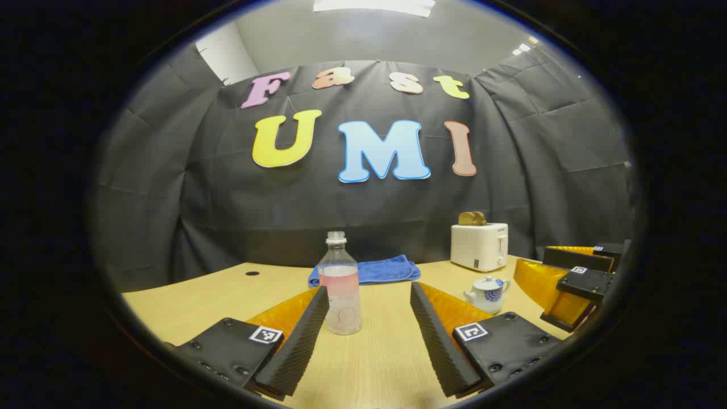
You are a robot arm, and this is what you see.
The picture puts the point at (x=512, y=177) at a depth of 72.1 cm.
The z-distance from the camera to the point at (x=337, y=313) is 24.1 cm.
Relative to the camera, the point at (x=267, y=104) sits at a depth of 78.4 cm.
